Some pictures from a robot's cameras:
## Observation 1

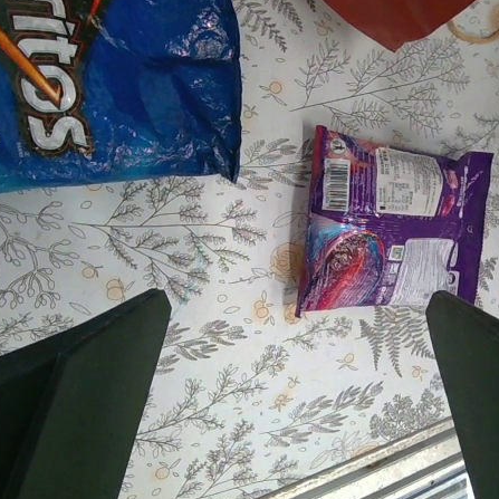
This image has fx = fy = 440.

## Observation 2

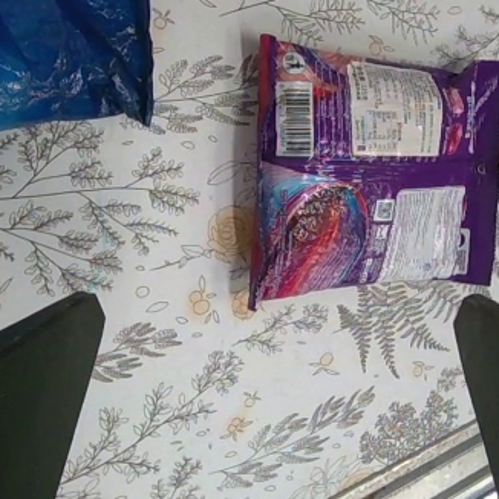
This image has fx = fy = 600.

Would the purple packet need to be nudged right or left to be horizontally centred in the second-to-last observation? left
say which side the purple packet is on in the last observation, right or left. right
